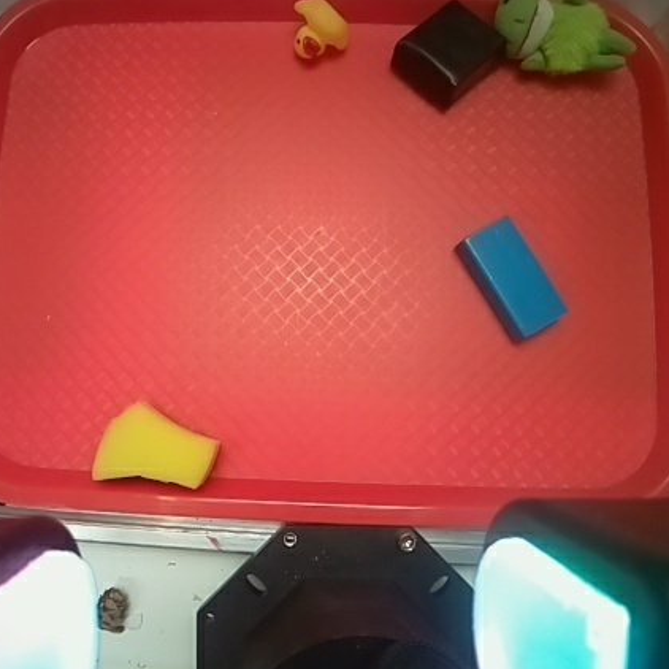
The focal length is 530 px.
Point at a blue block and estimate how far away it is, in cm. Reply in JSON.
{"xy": [514, 279], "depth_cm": 27.3}
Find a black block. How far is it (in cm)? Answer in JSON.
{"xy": [447, 54], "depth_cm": 27.6}
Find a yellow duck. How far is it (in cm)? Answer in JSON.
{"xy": [321, 27], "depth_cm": 28.4}
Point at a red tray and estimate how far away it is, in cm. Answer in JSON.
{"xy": [263, 473], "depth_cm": 28.3}
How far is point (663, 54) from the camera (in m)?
0.276
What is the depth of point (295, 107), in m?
0.301
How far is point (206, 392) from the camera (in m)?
0.289
